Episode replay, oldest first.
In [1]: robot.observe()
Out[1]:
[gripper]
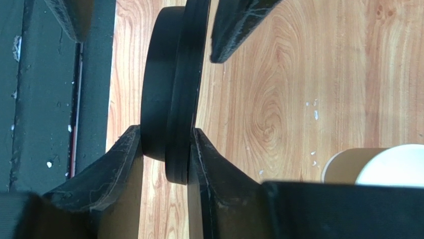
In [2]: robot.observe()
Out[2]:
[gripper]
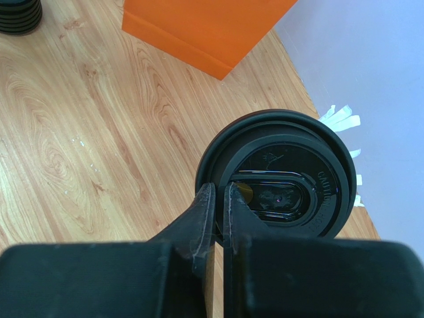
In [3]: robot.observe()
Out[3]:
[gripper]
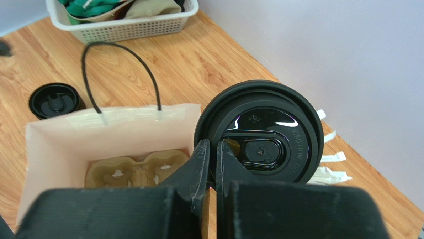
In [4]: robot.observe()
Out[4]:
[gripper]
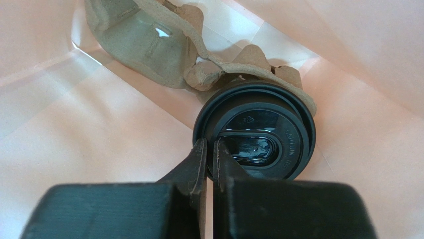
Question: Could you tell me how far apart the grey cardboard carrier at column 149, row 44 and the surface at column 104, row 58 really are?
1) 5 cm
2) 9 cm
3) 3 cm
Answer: 1

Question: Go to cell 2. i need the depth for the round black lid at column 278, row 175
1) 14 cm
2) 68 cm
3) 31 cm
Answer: 1

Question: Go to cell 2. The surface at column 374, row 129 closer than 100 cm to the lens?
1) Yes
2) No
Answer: 1

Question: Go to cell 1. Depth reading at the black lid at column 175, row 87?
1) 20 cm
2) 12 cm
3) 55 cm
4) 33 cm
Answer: 2

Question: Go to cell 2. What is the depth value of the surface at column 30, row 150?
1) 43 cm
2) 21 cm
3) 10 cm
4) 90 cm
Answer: 1

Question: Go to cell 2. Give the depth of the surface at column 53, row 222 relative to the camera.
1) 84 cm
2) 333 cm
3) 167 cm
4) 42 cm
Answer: 4

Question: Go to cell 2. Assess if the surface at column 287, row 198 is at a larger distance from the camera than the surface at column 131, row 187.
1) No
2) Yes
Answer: 1

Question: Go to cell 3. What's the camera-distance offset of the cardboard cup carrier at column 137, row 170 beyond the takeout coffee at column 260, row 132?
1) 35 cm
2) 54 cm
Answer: 1

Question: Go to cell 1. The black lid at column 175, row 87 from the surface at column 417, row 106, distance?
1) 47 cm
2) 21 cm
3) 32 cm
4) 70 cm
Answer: 3

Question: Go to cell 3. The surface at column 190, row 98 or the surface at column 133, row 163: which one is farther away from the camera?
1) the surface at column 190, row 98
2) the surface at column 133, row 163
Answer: 1

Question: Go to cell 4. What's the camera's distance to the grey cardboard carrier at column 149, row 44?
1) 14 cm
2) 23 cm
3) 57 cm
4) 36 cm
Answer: 2

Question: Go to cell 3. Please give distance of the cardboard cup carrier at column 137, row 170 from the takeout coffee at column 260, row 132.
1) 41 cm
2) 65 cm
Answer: 1

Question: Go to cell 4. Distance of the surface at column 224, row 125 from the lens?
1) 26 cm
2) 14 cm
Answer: 2

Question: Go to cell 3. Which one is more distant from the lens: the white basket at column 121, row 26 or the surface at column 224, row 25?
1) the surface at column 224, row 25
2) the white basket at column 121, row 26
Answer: 1

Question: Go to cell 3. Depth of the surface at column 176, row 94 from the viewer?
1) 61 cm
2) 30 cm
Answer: 1

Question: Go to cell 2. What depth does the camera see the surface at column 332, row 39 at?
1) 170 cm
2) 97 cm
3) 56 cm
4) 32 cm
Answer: 3

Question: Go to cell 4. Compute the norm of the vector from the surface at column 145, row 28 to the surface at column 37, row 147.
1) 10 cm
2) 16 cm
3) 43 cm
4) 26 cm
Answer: 2

